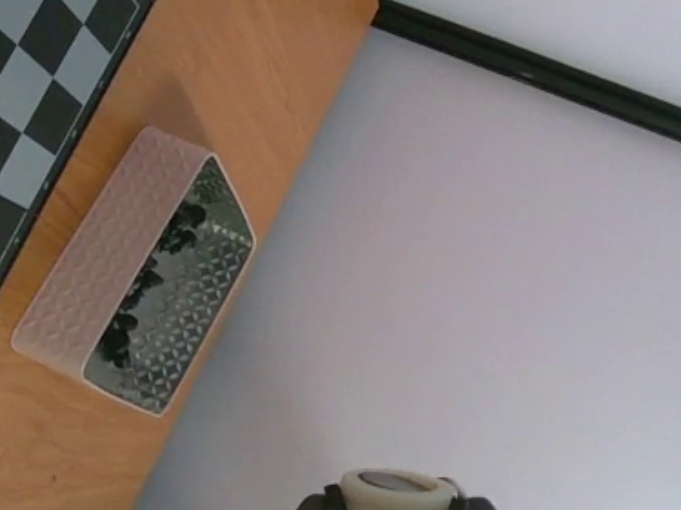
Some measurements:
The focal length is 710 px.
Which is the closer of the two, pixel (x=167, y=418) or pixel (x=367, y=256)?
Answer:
Pixel (x=167, y=418) is nearer the lens.
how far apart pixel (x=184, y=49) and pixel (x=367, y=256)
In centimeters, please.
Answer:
It comes to 40.6 centimeters.
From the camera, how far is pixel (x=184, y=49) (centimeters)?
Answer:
50.0 centimeters from the camera.
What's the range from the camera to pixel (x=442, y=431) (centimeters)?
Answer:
It's about 79.4 centimeters away.
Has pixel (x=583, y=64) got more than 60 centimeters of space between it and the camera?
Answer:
yes
